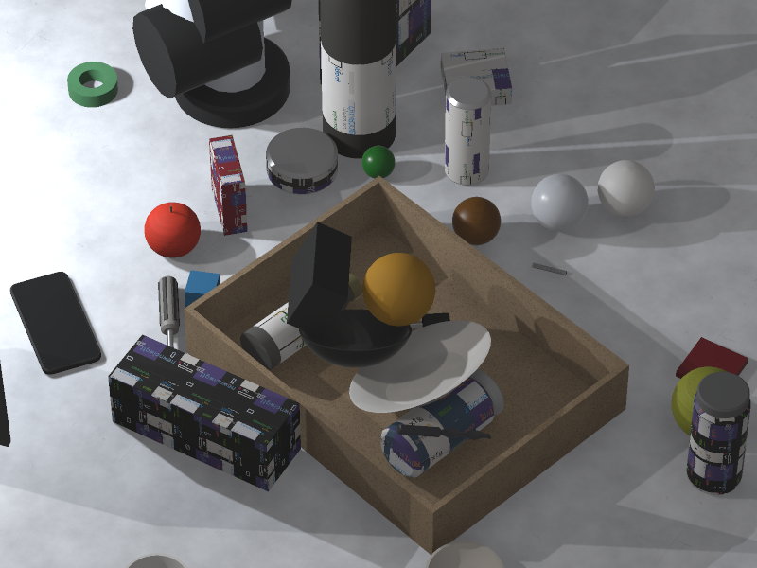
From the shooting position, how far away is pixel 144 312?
12.424 feet

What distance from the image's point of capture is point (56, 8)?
4130mm

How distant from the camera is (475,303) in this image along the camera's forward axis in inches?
149.26

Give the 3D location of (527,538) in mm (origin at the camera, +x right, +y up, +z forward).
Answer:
(161, -274, 3566)

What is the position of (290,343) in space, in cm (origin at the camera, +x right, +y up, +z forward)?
(-9.8, -6.6, 370.3)

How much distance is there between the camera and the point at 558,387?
12.157 feet

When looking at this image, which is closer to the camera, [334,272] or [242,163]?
[334,272]

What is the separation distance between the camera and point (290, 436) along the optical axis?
3.608 meters

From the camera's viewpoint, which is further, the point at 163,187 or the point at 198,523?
the point at 163,187

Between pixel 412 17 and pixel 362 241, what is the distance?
1.091 feet

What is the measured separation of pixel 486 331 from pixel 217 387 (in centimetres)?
30.5

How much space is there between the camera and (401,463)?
11.808 ft

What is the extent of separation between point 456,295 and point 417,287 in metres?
0.158

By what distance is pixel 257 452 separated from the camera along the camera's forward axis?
3.567m

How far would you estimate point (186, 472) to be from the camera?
3.628 meters

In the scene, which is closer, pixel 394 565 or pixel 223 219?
pixel 394 565

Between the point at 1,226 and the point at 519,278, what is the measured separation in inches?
24.04
